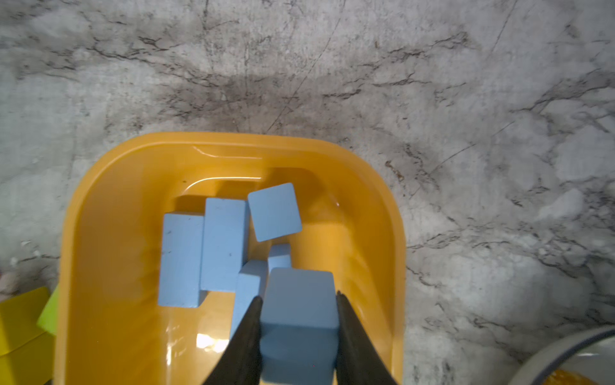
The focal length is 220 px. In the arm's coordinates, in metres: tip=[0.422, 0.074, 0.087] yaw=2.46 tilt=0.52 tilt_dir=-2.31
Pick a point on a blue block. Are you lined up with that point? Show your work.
Blue block: pixel (299, 317)
Spot straight below the gripper: (300, 309)
Gap right in the image ≈ -0.001 m
Gap up in the image ≈ 0.007 m (measured parallel to the ground, though from here the point appears below the landing spot)
Image right, in the arm's axes = (cos(yaw), sin(yaw)) = (cos(2.46), sin(2.46)) = (-0.777, 0.630)
Image up, in the arm's axes = (-sin(yaw), cos(yaw)) = (-0.630, -0.777)
Move = gap right × image right + gap up × image up = -0.001 × (-0.777, 0.630) + 0.007 × (-0.630, -0.777) = (-0.004, -0.006) m
Goal = tip + move = (0.422, 0.074) + (-0.004, -0.006) = (0.418, 0.068) m
Distance to move = √((-0.004)² + (-0.006)²) = 0.007 m
Lined up (within 0.02 m)? 0.007 < 0.02, so yes
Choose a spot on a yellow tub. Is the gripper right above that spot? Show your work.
Yellow tub: pixel (233, 140)
Spot straight below the gripper: (300, 309)
Gap right in the image ≈ -0.034 m
Gap up in the image ≈ 0.072 m
Image right, in the arm's axes = (cos(yaw), sin(yaw)) = (cos(2.46), sin(2.46)) = (-0.777, 0.630)
Image up, in the arm's axes = (-sin(yaw), cos(yaw)) = (-0.630, -0.777)
Move = gap right × image right + gap up × image up = -0.034 × (-0.777, 0.630) + 0.072 × (-0.630, -0.777) = (-0.019, -0.077) m
Goal = tip + move = (0.422, 0.074) + (-0.019, -0.077) = (0.403, -0.003) m
Distance to move = √((-0.019)² + (-0.077)²) = 0.079 m
Lined up (within 0.02 m)? 0.079 ≥ 0.02, so no
